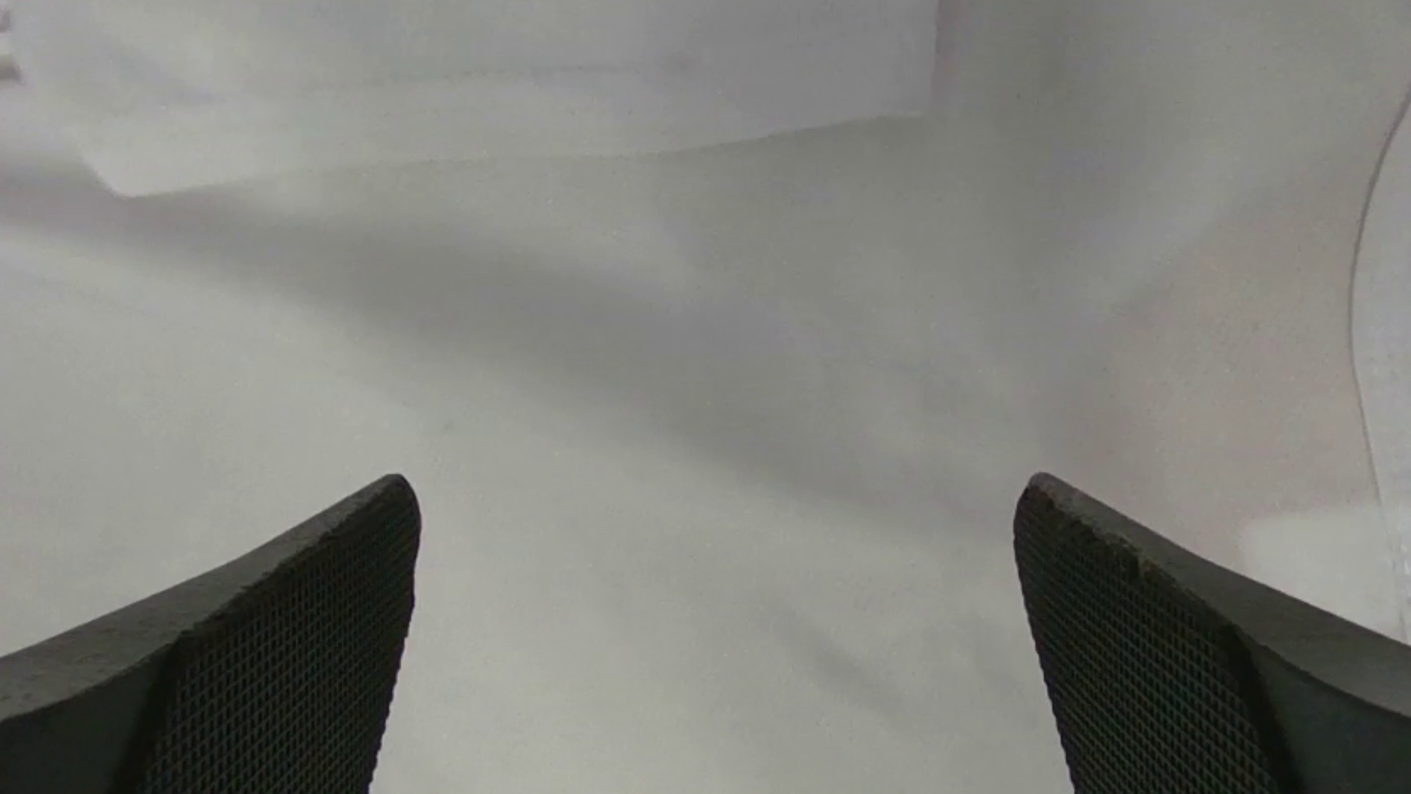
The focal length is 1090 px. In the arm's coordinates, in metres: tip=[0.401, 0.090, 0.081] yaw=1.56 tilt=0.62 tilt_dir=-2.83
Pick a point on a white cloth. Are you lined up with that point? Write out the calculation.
White cloth: pixel (721, 361)
Going straight down, the gripper lands at: (799, 358)
Error right in the picture ≈ -0.015 m
Error up in the picture ≈ -0.002 m
Picture right, in the arm's axes = (cos(yaw), sin(yaw)) = (cos(1.56), sin(1.56)) = (0.011, 1.000)
Picture up, in the arm's axes = (-sin(yaw), cos(yaw)) = (-1.000, 0.011)
Move = error right × picture right + error up × picture up = -0.015 × (0.011, 1.000) + (-0.002) × (-1.000, 0.011) = (0.002, -0.015) m
New position = tip + move = (0.401, 0.090) + (0.002, -0.015) = (0.403, 0.075) m
Length of the move = √(0.002² + (-0.015)²) = 0.015 m
Lined up (within 0.02 m)? 0.015 < 0.02, so yes
